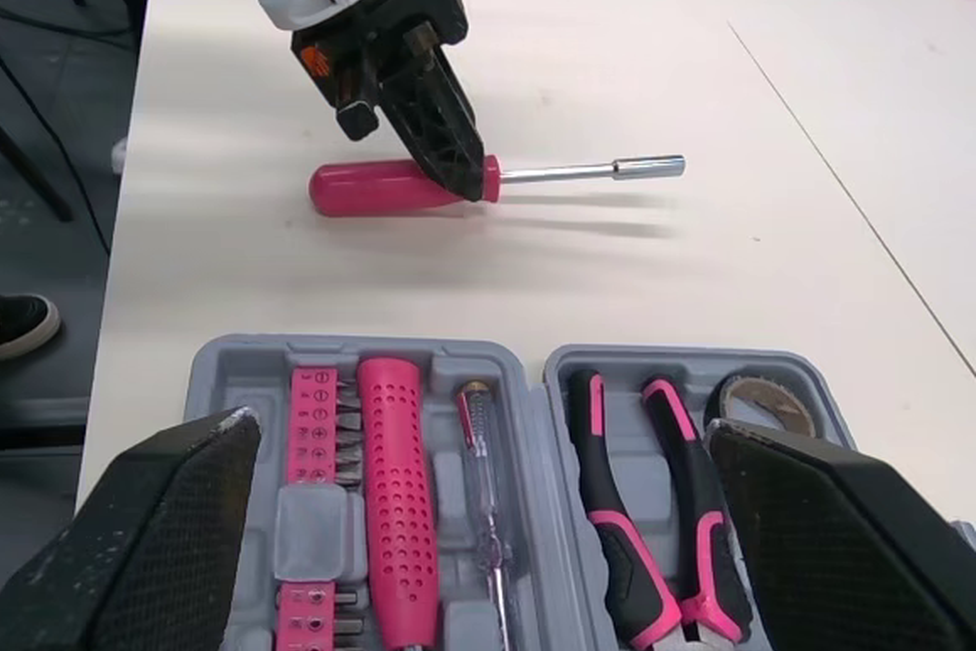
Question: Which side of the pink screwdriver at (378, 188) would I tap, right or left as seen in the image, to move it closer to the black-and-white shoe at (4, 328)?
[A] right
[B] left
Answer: A

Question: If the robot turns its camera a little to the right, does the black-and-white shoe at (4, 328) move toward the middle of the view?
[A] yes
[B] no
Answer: B

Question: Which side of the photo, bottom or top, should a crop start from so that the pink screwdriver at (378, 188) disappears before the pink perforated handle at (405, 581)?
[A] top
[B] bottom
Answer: A

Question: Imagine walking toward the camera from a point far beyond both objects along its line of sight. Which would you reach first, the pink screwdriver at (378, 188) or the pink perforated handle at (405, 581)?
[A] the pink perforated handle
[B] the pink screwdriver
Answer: B

